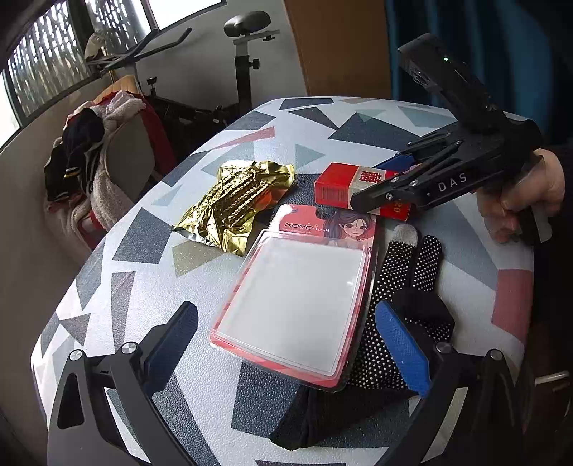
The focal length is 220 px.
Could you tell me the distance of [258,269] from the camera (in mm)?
181

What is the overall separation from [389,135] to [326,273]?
259 millimetres

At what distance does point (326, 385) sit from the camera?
0.110 m

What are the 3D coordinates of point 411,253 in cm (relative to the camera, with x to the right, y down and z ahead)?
(10.5, 1.2, 16.1)

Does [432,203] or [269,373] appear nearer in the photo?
[432,203]

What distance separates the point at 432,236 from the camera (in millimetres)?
162

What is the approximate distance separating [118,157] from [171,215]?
1.590 ft

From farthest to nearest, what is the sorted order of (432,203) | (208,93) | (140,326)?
(208,93)
(140,326)
(432,203)

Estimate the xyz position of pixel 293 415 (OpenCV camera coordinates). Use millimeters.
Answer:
(6, 121, 115)

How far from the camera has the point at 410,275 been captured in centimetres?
14.9

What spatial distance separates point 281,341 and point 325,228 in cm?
10.5

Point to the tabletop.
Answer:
(150, 229)

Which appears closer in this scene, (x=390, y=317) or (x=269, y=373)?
(x=390, y=317)

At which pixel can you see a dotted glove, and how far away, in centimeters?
(404, 293), 12.7 centimeters

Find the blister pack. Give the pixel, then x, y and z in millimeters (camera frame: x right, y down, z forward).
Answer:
(297, 297), at (9, 43, 155)

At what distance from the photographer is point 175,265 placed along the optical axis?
0.227 meters

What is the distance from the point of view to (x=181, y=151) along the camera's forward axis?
3.138ft

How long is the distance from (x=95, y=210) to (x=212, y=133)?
0.596 m

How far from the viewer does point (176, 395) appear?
136 millimetres

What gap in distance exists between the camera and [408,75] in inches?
17.60
